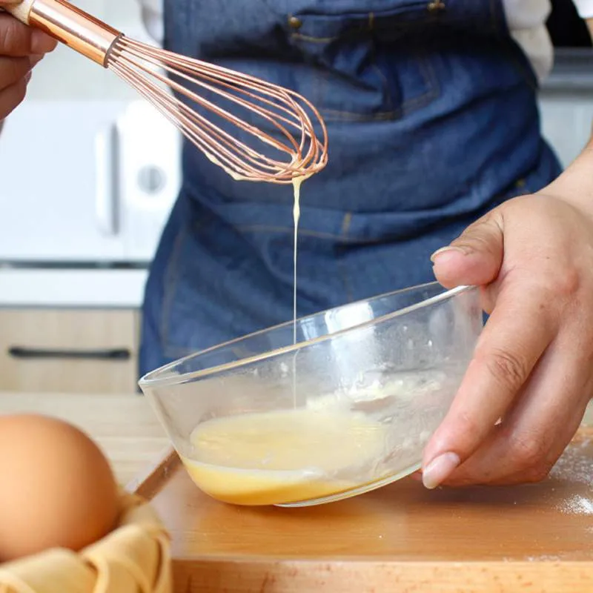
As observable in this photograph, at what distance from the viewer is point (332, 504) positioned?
0.53 meters

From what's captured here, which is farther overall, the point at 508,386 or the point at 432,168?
the point at 432,168

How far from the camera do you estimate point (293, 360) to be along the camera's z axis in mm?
494

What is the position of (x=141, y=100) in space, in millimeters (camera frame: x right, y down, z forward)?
(-302, -381, 1747)

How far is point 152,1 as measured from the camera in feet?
3.16

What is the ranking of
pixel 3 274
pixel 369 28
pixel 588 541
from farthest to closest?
pixel 3 274 → pixel 369 28 → pixel 588 541

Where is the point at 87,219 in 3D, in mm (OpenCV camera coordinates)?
(-398, -146, 1714)

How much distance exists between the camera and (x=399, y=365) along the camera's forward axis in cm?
51

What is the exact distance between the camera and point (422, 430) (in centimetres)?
52

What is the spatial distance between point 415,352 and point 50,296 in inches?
48.9

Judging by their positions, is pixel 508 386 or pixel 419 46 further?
pixel 419 46

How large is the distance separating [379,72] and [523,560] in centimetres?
57

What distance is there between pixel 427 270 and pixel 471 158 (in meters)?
0.12

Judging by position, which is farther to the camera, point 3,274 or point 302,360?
point 3,274

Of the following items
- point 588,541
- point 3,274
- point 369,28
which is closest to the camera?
point 588,541

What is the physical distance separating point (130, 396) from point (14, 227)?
94cm

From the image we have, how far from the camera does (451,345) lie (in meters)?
0.53

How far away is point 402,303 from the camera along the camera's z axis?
659mm

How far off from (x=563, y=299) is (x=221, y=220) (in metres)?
0.48

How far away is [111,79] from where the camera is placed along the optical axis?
1942 mm

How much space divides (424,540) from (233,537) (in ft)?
0.34

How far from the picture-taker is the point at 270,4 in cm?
86

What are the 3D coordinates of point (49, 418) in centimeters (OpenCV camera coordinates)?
(-10, 5, 38)
